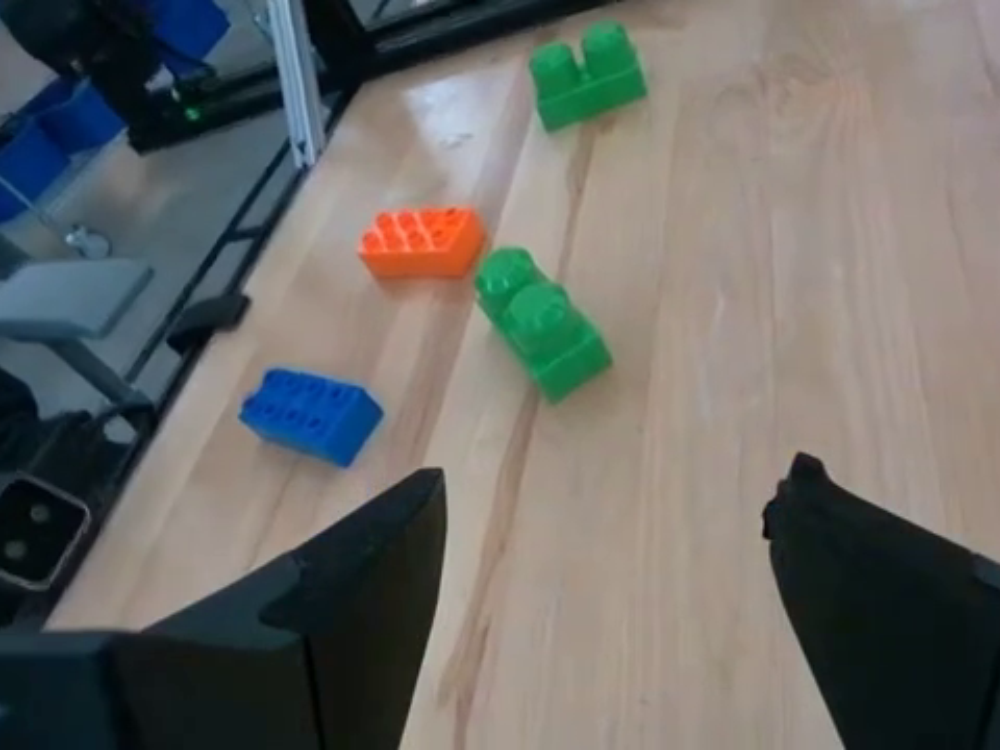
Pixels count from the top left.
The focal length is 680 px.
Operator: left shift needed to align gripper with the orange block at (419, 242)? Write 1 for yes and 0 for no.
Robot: 1
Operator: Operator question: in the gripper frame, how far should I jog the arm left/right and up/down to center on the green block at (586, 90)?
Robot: right 16 millimetres / up 74 millimetres
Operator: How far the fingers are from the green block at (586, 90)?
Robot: 322 millimetres
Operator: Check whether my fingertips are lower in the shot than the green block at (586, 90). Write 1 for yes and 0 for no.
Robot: 1
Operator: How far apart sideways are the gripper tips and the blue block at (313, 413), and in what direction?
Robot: left 108 millimetres
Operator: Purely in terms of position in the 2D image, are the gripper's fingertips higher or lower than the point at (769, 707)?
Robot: higher
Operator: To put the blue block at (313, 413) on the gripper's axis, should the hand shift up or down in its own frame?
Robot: down
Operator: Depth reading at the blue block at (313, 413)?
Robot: 292 millimetres
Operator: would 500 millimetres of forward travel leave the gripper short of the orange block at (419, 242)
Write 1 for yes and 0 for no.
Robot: 0
